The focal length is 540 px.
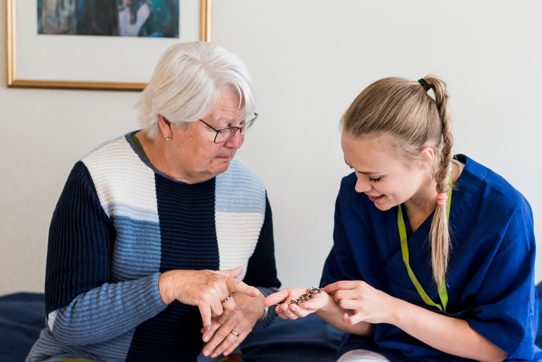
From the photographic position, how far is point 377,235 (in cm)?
133

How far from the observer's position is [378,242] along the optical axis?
1.33 m

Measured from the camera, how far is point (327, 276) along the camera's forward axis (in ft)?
4.64

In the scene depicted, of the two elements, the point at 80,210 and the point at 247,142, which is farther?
the point at 247,142

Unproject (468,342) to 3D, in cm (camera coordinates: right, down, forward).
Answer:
(44, 36, 119)

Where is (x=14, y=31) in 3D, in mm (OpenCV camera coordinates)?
(-881, -513, 1919)

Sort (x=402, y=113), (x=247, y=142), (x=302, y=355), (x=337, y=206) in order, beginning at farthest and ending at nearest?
1. (x=247, y=142)
2. (x=302, y=355)
3. (x=337, y=206)
4. (x=402, y=113)

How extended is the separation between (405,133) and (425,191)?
0.20 metres

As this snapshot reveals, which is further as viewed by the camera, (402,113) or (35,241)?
(35,241)

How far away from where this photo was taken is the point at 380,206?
1242 millimetres

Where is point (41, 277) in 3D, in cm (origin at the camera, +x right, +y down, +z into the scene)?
(-87, 37, 210)

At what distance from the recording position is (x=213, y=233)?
1.44 m

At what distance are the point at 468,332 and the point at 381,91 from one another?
0.57m

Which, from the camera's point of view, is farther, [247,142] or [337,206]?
[247,142]

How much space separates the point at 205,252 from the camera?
55.9 inches

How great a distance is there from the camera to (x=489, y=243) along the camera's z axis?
3.90 ft

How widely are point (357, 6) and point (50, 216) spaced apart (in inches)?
53.5

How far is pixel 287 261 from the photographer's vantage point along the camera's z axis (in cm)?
208

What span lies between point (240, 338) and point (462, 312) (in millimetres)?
543

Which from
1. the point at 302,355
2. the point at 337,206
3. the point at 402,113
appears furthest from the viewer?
the point at 302,355

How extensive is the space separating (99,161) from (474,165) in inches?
35.7

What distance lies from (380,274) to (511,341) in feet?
1.11

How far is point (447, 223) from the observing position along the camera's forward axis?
1.21m
